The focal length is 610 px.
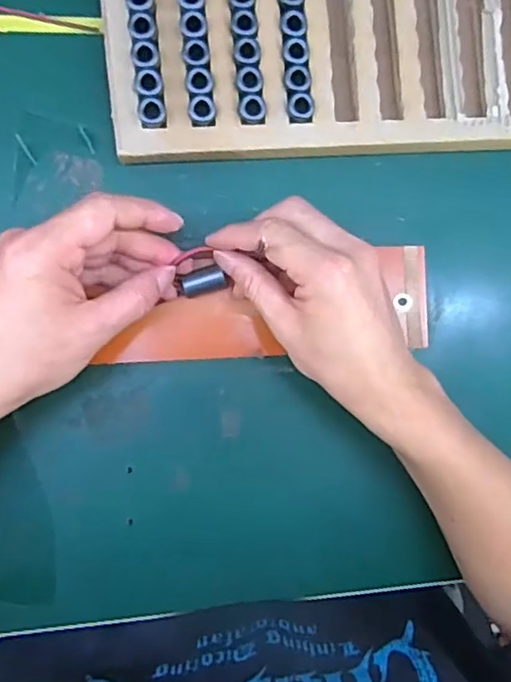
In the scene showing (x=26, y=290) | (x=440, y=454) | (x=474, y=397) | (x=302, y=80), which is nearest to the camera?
(x=26, y=290)

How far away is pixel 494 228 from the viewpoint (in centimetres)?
42.4

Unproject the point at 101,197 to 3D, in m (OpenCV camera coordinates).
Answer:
(-0.081, -0.076, 0.328)

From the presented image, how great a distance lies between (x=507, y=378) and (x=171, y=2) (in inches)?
13.49

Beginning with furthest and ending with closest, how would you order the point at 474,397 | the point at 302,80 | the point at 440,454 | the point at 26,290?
1. the point at 474,397
2. the point at 302,80
3. the point at 440,454
4. the point at 26,290

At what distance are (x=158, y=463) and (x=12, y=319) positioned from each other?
15.0 cm

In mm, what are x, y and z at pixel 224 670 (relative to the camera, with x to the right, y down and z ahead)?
(-17, 186, 347)

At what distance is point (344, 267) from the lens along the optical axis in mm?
317

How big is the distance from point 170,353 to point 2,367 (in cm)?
11.7

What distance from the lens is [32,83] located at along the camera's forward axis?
403 mm

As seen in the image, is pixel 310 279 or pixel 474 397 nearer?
pixel 310 279

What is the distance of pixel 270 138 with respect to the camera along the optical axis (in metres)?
0.397

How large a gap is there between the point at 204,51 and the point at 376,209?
0.151 metres

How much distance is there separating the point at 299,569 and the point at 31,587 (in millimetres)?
176

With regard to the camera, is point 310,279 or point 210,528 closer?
point 310,279

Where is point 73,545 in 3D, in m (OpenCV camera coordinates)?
(-0.119, 0.134, 0.410)

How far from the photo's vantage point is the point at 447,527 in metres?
0.382

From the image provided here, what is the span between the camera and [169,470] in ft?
1.375

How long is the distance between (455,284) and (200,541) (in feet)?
0.836

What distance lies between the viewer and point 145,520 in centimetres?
41.8

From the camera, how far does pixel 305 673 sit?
336mm

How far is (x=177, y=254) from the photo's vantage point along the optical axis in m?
0.377

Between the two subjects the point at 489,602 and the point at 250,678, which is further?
the point at 489,602
